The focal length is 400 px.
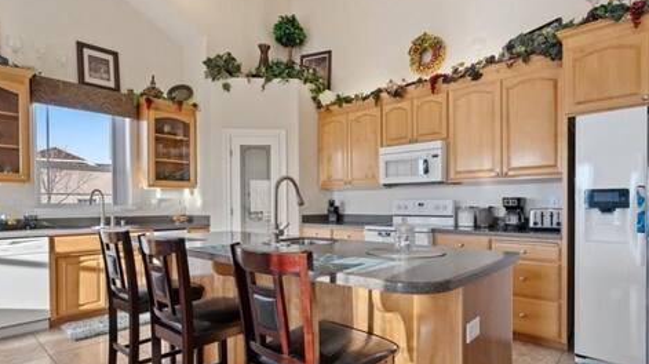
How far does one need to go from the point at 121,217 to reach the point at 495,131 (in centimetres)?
427

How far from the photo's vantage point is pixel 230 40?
539 centimetres

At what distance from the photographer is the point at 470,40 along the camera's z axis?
420 cm

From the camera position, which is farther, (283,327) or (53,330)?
(53,330)

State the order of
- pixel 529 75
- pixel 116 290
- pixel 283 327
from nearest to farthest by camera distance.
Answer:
pixel 283 327, pixel 116 290, pixel 529 75

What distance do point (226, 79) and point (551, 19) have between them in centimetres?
352

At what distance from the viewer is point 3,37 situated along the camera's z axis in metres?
4.26

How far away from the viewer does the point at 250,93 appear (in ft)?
16.3

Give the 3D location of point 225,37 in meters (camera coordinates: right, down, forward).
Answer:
(-1.27, -1.85, 5.35)

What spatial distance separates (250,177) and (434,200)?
225 cm

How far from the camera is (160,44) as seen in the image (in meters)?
5.34

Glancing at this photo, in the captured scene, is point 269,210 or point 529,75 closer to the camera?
point 529,75

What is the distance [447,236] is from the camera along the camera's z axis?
11.8 ft

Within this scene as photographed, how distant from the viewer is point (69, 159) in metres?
4.63

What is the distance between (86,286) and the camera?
404 centimetres

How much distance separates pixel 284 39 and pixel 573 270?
450 cm

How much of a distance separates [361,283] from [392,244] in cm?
101

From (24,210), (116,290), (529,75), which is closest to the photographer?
(116,290)

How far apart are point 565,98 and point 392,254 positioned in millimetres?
2019

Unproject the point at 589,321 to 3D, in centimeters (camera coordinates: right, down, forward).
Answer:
(186, 98, 266)

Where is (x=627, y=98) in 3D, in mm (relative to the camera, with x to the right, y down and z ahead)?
(2044, -558, 2625)

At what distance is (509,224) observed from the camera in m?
3.68

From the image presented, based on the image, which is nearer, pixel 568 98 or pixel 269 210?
pixel 568 98
